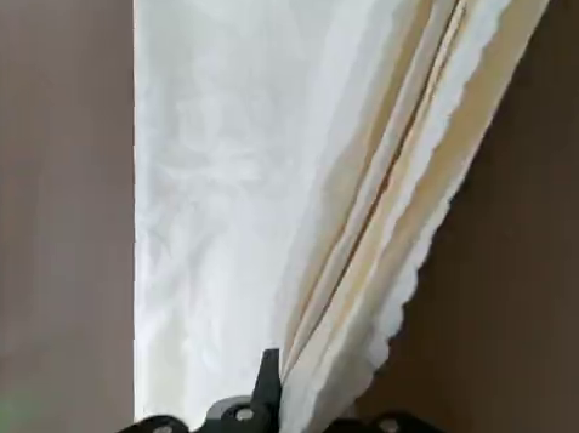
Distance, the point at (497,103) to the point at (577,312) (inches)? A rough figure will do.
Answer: 4 inches.
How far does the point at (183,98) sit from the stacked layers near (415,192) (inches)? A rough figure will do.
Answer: 8 inches.
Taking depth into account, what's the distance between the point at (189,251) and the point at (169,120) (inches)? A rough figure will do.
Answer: 4 inches.
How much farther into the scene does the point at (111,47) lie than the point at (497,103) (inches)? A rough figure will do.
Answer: 8 inches.
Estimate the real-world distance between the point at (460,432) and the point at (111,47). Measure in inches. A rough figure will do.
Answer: 15 inches.
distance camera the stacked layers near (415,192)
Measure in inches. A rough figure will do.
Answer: 8 inches.
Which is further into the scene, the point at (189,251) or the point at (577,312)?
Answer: The point at (189,251).
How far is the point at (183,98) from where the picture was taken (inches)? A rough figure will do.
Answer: 13 inches.
